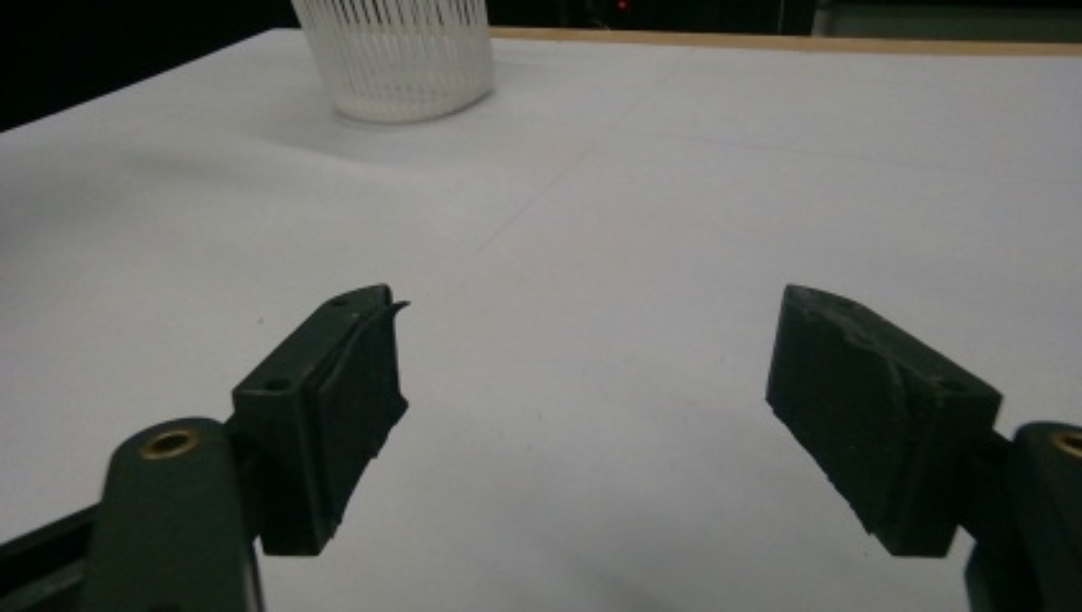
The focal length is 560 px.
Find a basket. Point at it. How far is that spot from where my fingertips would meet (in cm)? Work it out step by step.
Where the fingertips would meet: pixel (584, 338), depth ≈ 11.2 cm
Basket: pixel (394, 49), depth ≈ 33.5 cm
Forward = object depth - fingertip depth = 33.5 - 11.2 = 22.3 cm
Right of the fingertips ≈ -9.7 cm
Down from the fingertips ≈ -16.2 cm
Distance = √(forward² + right² + down²) = √(22.3² + (-9.7)² + (-16.2)²) = 29.2 cm
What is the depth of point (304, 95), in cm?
44.3
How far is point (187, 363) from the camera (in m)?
0.216
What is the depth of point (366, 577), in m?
0.144
